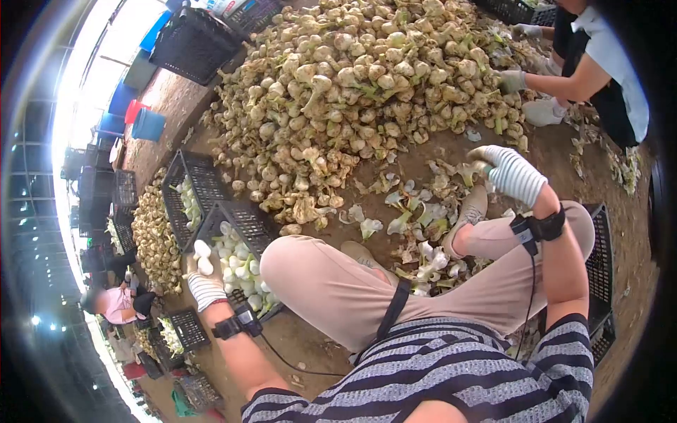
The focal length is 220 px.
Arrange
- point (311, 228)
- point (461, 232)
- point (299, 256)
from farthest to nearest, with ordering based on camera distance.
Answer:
1. point (311, 228)
2. point (461, 232)
3. point (299, 256)

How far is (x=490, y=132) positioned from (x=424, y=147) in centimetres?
27.3

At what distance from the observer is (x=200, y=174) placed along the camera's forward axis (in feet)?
2.928

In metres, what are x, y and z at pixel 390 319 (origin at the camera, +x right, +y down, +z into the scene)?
(0.107, 0.210, 0.380)

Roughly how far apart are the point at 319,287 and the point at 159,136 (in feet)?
5.794

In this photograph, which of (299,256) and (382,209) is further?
(382,209)

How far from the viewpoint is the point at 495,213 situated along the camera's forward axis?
0.598m

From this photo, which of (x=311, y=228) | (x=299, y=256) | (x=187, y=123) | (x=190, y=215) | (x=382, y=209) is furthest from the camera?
(x=187, y=123)

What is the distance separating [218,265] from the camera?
1.443 ft

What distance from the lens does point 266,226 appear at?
86.7 cm

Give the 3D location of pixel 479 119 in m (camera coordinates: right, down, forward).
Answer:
(0.497, -0.322, 0.578)

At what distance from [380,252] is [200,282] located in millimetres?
569

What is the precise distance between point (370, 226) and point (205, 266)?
0.528 metres

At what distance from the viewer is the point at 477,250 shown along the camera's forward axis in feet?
1.557

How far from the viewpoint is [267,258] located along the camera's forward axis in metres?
0.395

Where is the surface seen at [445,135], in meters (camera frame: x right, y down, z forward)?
(0.368, -0.256, 0.624)

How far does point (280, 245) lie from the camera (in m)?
0.399

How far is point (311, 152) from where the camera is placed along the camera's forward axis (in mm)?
646

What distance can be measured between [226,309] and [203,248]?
0.157m

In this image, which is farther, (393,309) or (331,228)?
(331,228)

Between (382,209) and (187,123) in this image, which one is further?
(187,123)

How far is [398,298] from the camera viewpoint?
413mm

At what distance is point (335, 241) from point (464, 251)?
0.437 meters
